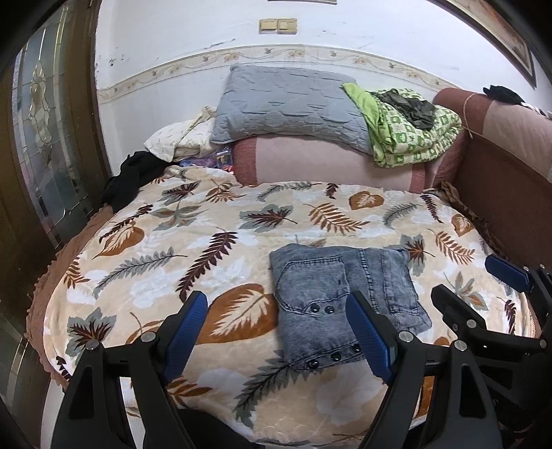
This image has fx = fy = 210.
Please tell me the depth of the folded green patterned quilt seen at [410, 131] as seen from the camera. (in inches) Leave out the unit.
21.6
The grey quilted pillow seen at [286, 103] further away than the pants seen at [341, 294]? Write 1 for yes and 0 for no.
1
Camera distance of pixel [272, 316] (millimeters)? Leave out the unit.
328
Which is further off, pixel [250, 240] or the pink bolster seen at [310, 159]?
pink bolster seen at [310, 159]
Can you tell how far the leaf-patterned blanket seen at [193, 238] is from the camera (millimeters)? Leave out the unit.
485
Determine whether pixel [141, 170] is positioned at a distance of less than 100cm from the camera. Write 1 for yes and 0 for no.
1
